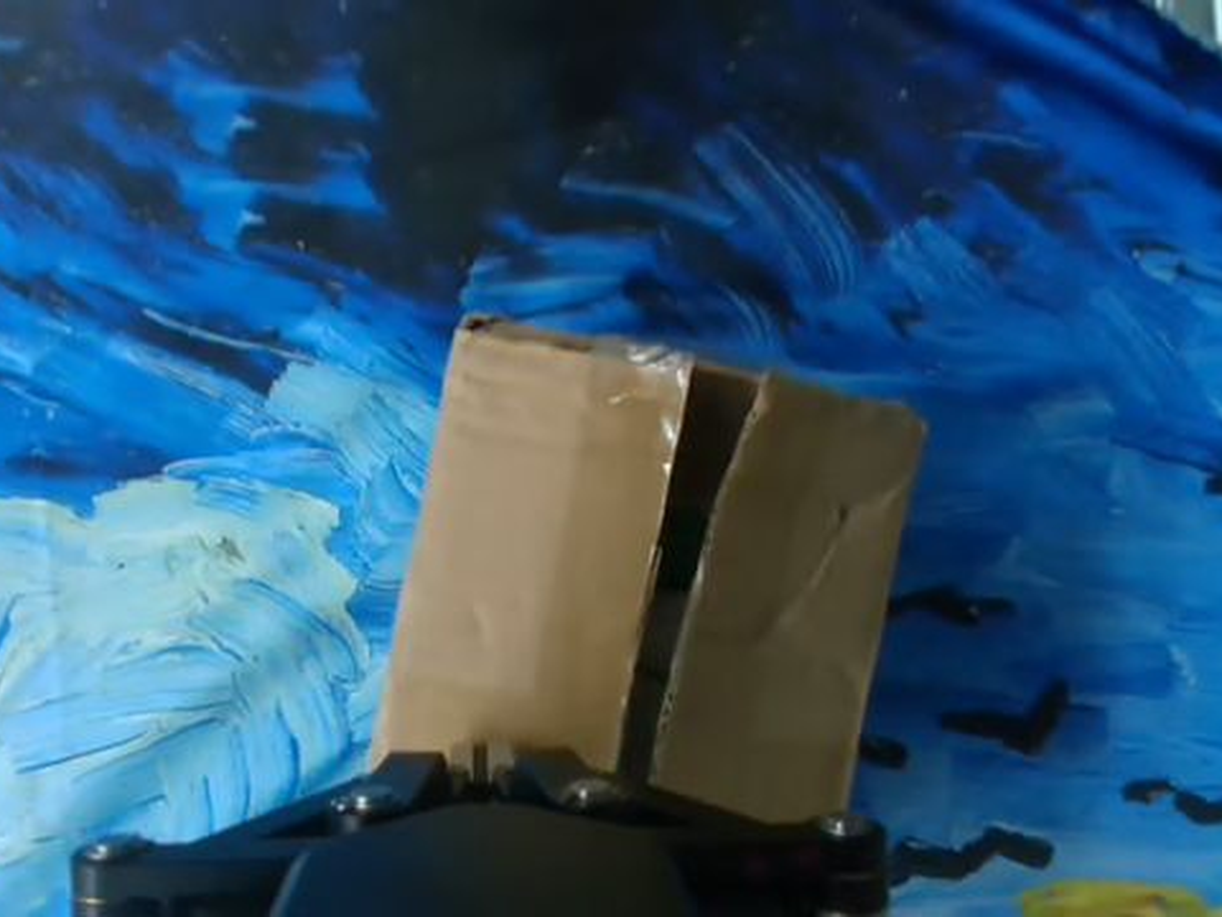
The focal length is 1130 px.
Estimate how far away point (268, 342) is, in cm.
40.4
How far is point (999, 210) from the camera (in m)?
0.41
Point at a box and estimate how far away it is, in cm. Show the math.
Position in the image: (665, 500)
Opposite edges: (417, 532), (878, 626)
Size in pixels = sqrt((878 - 417)^2 + (626 - 532)^2) = 470 px
Actual size: about 11.0 cm
Distance from the camera = focal length * actual size / size in pixels = 1130 * 11.0 / 470 = 26.4 cm
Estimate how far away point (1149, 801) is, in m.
0.41
